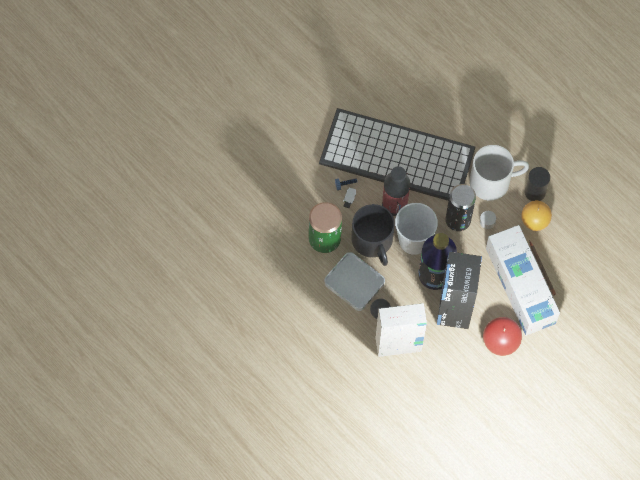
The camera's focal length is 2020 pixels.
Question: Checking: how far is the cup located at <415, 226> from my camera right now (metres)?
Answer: 4.14 meters

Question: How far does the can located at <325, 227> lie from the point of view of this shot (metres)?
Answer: 4.02 meters

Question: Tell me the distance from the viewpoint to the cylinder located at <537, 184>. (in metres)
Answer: 4.11 meters

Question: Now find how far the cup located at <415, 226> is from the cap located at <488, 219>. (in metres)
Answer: 0.15 meters

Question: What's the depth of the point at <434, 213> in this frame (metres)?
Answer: 4.06 meters

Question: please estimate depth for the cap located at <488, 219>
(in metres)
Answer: 4.14 meters

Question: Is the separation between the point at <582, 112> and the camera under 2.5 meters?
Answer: no

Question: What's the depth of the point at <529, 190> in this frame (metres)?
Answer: 4.14 meters

